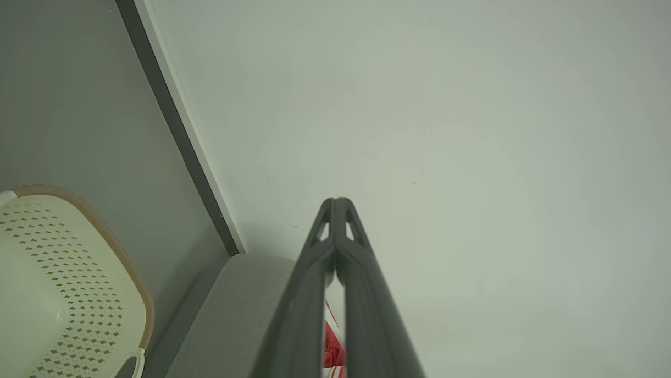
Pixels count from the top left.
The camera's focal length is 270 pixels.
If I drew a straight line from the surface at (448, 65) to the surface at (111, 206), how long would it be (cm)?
Best guess: 73.5 cm.

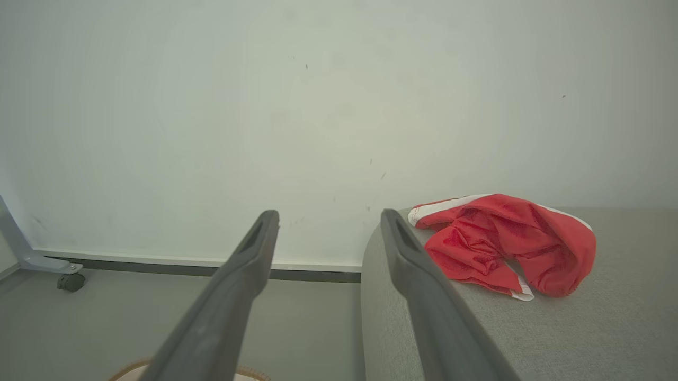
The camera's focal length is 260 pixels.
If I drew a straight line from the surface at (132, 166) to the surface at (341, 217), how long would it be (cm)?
Best guess: 57.9 cm.

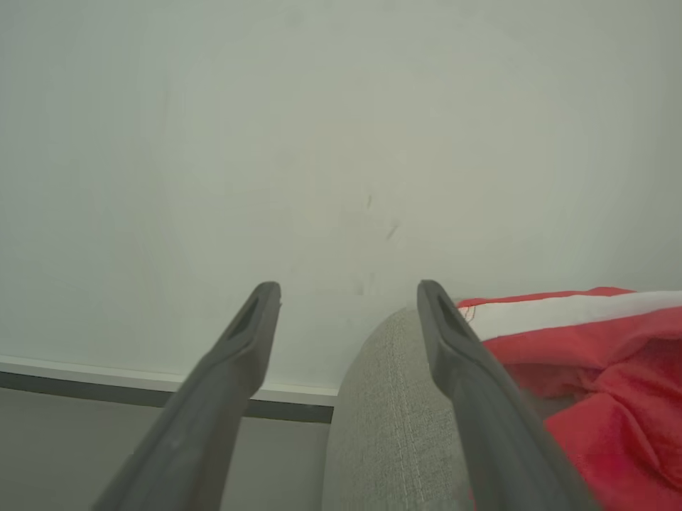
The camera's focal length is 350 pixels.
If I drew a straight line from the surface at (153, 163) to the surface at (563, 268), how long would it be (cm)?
Best guess: 52.0 cm.

